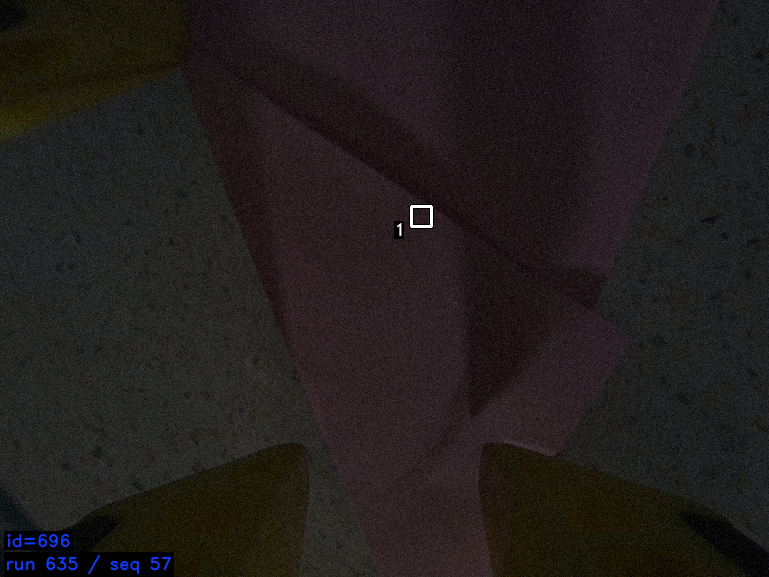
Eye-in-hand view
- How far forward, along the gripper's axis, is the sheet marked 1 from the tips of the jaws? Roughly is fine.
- Approximately 0.04 m.
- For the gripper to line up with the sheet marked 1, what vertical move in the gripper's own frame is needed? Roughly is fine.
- 0.04 m up.
